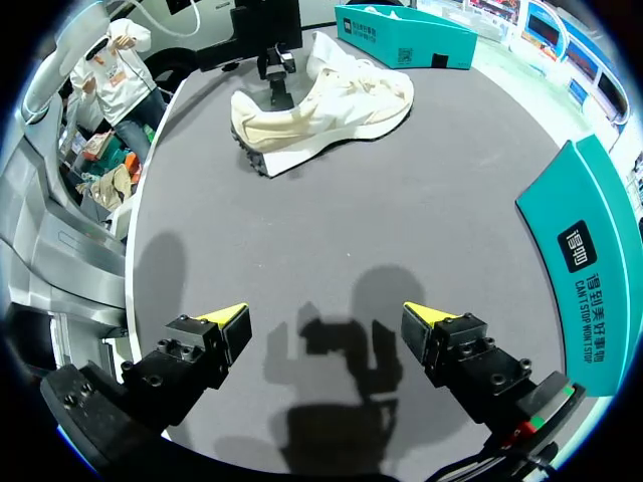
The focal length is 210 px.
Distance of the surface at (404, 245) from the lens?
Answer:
I'd say 21.9 centimeters.
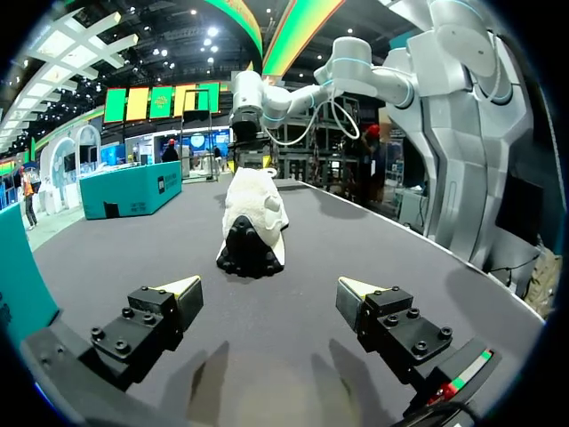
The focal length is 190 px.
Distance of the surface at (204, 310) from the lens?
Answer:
I'd say 16.1 centimeters.
